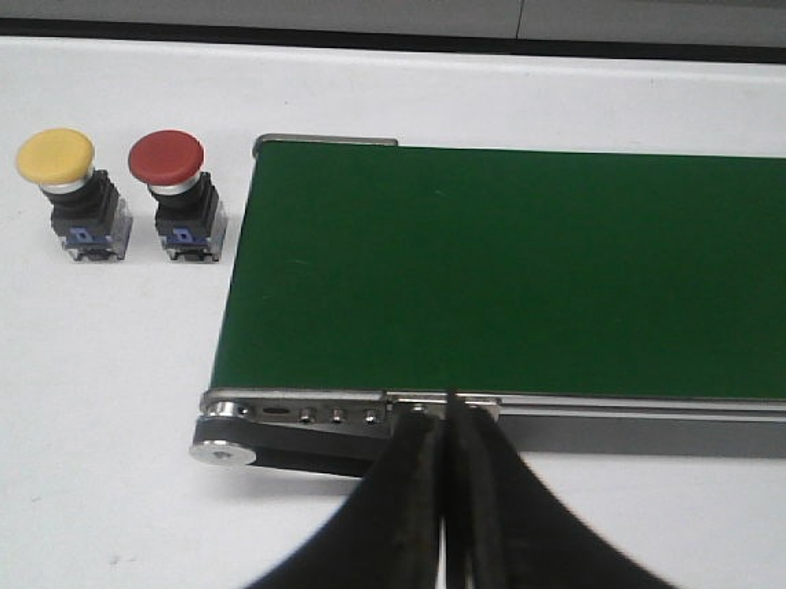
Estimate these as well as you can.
Give me the in-plane correction for aiming the gripper at the red button located at column 168, row 157.
Answer:
Move the gripper 139 mm left and 17 mm up.
In a straight line, how far is the yellow button located at column 55, row 157 from the fingertips?
Answer:
330 mm away.
The red button located at column 168, row 157 — how far ahead of the fingertips along the approach axis?
Answer:
Looks like 269 mm.
